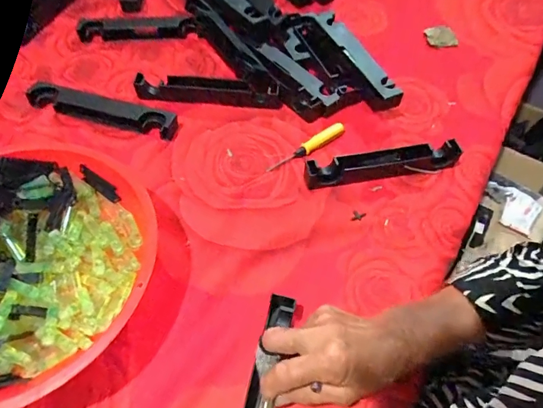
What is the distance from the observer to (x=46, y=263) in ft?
1.240

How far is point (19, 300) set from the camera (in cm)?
35.7

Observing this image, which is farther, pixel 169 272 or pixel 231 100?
pixel 231 100

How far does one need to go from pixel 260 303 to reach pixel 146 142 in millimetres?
265

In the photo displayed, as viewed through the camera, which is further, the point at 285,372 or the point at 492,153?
the point at 492,153

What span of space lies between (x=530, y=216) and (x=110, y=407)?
86.3 cm

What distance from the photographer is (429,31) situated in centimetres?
65.9

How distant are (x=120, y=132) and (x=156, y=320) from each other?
266mm

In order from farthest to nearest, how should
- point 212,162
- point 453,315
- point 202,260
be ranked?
point 212,162 > point 202,260 > point 453,315

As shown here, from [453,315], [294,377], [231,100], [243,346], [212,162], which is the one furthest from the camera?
[231,100]

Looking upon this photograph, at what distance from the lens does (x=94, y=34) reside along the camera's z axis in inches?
24.95

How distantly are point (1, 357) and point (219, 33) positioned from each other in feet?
1.565

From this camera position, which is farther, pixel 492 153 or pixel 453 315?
pixel 492 153

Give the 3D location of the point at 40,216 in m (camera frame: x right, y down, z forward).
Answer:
(-0.221, 0.012, 0.383)

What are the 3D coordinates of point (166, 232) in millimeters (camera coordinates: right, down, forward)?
(-115, 31, 437)

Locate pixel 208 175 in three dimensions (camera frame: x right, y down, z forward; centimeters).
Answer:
(-7.8, -3.6, 49.6)

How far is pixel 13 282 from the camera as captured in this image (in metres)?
0.361

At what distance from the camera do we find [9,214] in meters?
0.372

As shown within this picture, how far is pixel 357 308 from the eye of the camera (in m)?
0.403

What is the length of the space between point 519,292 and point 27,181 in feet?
1.519

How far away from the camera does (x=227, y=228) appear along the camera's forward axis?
0.438m

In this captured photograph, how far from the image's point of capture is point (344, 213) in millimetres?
465

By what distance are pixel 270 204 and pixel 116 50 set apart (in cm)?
39.0
